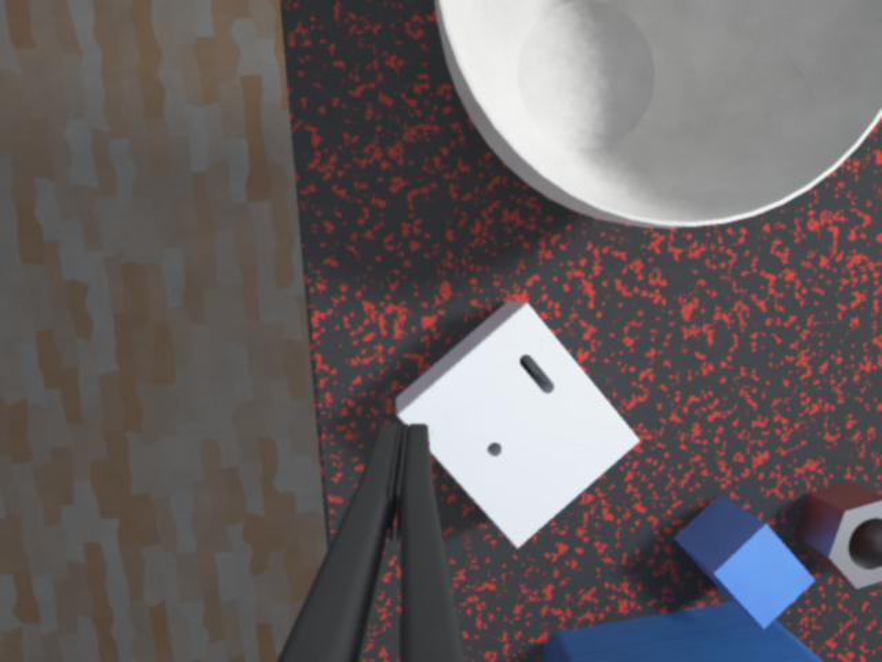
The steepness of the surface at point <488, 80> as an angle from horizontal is 49 deg.
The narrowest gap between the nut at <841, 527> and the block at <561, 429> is 0.110 metres.
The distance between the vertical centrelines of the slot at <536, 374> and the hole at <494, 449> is 0.034 metres.
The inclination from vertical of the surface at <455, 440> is 90 deg.
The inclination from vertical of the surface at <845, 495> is 0 deg.
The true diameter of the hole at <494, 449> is 0.006 metres.
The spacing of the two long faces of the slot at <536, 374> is 0.005 metres.
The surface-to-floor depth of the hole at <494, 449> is 0.011 metres.
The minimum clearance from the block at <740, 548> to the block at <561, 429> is 0.067 metres.
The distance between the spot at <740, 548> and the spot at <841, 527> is 0.056 metres.
